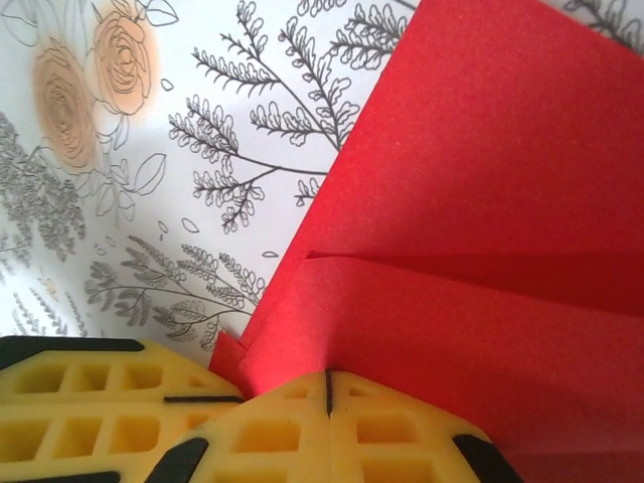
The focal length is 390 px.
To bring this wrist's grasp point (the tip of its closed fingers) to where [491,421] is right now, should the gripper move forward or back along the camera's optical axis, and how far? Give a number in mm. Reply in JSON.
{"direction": "back", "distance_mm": 25}

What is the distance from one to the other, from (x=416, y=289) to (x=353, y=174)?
24mm

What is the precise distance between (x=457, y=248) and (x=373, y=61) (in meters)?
0.035

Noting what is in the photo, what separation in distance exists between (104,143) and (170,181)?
0.110 feet

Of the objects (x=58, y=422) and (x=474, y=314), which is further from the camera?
(x=58, y=422)

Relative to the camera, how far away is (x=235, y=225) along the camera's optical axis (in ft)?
0.323

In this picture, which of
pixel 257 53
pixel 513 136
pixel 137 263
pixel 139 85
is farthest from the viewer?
pixel 137 263

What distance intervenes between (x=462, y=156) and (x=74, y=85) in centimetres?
12.4

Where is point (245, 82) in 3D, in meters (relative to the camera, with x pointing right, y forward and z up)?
(-0.017, 0.085, 0.034)

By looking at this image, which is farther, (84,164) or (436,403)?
(84,164)

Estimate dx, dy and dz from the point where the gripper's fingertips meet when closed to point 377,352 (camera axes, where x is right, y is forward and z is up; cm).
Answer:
(1.0, -1.3, 1.3)

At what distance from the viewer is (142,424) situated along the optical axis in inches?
3.85

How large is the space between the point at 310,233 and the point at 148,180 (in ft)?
0.195

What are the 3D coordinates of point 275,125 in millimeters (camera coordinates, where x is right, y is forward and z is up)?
(-11, 83, 25)

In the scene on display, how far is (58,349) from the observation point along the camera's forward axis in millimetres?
111

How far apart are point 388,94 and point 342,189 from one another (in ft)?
0.064

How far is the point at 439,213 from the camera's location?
66 mm

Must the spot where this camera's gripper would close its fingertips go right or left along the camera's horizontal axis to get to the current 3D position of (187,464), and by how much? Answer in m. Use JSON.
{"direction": "left", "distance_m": 0.021}

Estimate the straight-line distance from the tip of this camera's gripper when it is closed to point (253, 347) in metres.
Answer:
0.026

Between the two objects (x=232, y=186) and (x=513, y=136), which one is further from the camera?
(x=232, y=186)

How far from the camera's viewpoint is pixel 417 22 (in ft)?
0.201

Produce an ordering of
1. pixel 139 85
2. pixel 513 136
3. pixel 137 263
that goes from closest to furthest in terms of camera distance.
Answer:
pixel 513 136 < pixel 139 85 < pixel 137 263

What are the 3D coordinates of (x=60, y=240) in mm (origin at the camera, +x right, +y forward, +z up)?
(-110, 162, 0)

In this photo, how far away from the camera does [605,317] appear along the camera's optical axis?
55mm

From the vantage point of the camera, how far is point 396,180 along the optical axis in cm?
6.9

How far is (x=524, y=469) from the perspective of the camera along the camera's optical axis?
67mm

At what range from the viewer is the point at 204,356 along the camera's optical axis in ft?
0.404
